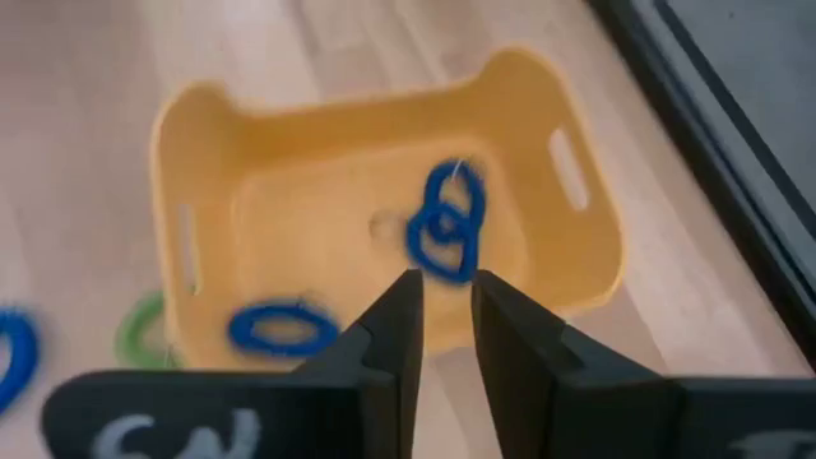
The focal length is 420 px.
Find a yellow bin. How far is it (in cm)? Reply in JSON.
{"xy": [287, 186], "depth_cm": 26.4}
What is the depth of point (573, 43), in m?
0.350
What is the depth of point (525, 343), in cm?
7.0
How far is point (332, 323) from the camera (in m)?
0.238
